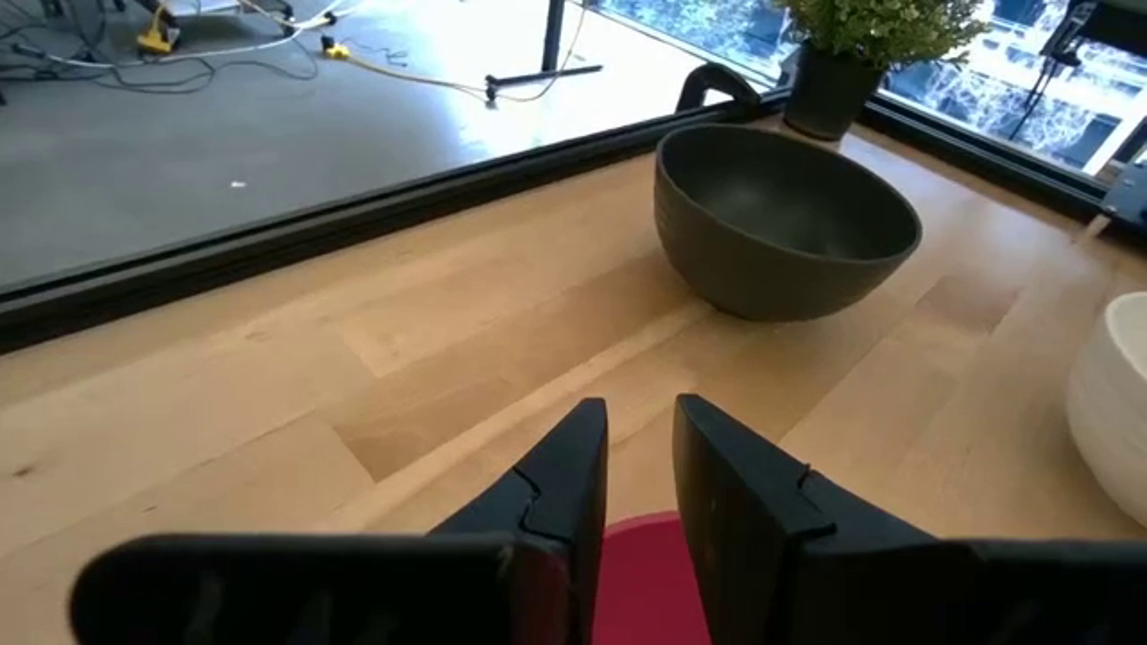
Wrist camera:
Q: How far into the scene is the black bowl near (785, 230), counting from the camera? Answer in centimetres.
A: ~39.4 cm
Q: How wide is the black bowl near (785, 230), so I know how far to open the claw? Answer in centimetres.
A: ~14.3 cm
